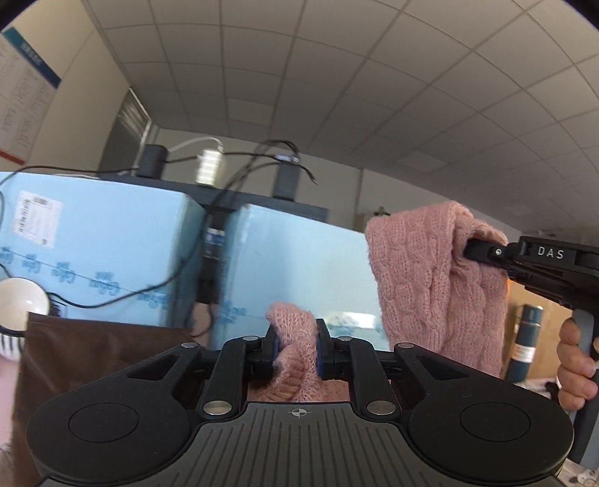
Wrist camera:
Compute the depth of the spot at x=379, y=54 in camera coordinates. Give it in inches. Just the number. 67.6
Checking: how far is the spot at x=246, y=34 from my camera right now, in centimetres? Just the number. 169.9
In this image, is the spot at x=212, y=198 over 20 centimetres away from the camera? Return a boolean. true
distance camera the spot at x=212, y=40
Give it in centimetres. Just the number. 177.1
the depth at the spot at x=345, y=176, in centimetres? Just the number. 427.7
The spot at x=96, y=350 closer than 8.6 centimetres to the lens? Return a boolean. false
